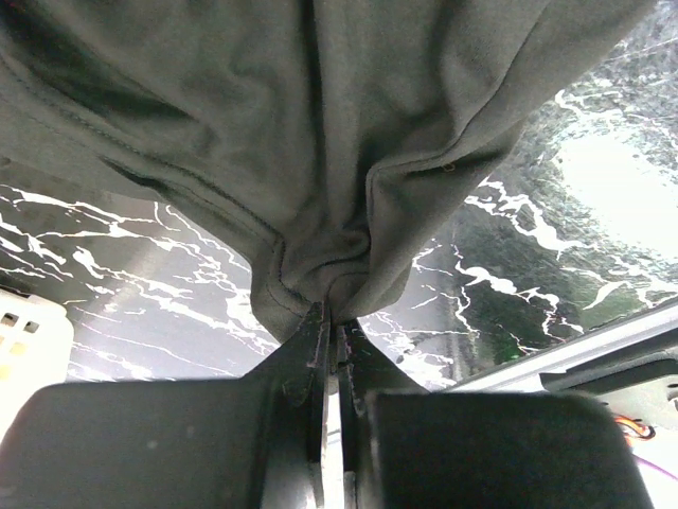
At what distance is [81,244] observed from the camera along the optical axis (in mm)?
192

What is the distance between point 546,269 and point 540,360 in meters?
0.090

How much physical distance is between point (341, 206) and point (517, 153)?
6.0cm

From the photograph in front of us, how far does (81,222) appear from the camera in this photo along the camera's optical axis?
0.180 meters

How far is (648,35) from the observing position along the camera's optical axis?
4.13 inches

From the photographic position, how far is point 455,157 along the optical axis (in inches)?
4.75

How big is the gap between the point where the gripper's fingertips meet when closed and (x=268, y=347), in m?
0.121

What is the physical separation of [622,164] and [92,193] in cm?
19.5

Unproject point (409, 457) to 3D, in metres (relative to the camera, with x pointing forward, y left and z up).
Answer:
(0.030, -0.005, -0.015)

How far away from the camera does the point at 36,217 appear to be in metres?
0.179

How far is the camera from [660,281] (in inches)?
7.05

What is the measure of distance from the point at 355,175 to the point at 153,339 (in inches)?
7.67

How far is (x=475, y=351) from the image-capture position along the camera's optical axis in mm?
239

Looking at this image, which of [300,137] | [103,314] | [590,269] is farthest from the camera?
[103,314]

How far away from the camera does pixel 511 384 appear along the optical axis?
271 mm

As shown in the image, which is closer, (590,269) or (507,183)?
(507,183)

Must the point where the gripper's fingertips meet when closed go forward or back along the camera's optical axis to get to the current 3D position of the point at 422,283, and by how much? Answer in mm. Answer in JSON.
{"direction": "forward", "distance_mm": 44}

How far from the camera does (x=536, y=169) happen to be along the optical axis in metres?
0.139

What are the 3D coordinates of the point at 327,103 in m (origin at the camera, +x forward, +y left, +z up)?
(0.119, 0.004, 0.045)

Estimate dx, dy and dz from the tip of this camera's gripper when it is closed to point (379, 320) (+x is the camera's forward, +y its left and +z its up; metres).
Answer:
(0.072, -0.023, -0.014)

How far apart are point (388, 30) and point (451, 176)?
4.5 centimetres

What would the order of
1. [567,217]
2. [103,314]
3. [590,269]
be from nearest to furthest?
[567,217]
[590,269]
[103,314]

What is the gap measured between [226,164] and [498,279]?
0.127m

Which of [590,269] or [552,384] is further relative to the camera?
[552,384]

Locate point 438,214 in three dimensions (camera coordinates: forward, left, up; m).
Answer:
(0.126, -0.030, 0.013)

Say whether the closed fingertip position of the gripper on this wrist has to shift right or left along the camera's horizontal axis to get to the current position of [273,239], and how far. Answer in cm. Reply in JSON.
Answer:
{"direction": "left", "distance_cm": 2.4}
